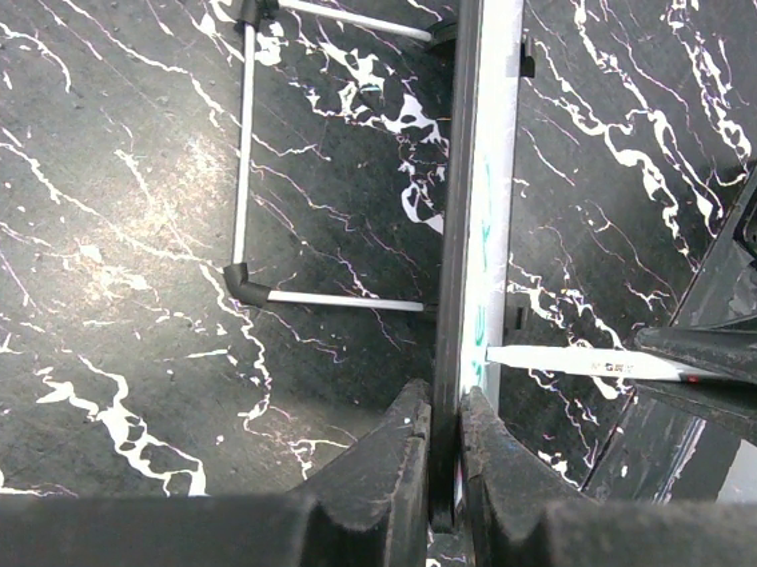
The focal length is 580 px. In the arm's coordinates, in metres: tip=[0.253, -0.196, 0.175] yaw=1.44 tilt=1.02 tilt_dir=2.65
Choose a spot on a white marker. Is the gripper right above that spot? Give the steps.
White marker: pixel (578, 360)
Going straight down, the gripper lands at: (287, 373)
Gap right in the image ≈ 0.070 m
Gap up in the image ≈ 0.008 m
Image right, in the arm's axes = (cos(yaw), sin(yaw)) = (cos(1.44), sin(1.44)) = (0.130, 0.991)
Image up, in the arm's axes = (-sin(yaw), cos(yaw)) = (-0.991, 0.130)
Move = gap right · image right + gap up · image up = 0.070 · (0.130, 0.991) + 0.008 · (-0.991, 0.130) = (0.001, 0.070) m
Goal = tip + move = (0.253, -0.196) + (0.001, 0.070) = (0.254, -0.126) m
Distance to move = √(0.001² + 0.070²) = 0.070 m
Lined up (within 0.02 m)? 0.070 ≥ 0.02, so no
